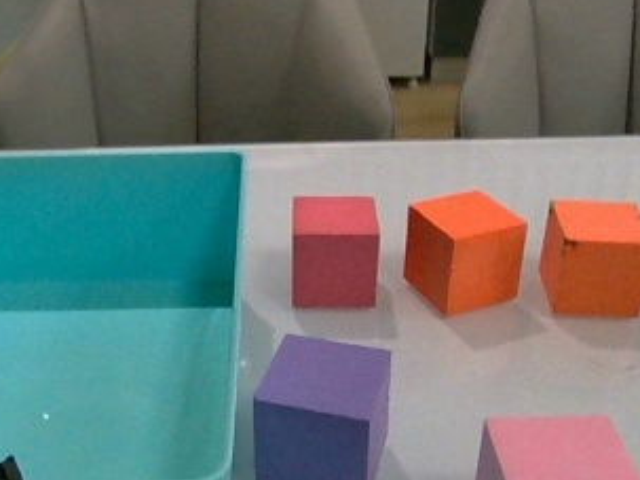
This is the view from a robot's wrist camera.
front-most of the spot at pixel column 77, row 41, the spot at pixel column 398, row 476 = the spot at pixel column 398, row 476
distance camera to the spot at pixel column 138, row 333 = 22.1 in
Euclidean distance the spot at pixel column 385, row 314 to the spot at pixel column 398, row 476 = 6.2 in
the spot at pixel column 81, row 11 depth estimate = 39.7 in
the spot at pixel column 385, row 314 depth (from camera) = 23.2 in
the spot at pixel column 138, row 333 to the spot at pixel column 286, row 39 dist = 21.6 in
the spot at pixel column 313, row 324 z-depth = 22.8 in
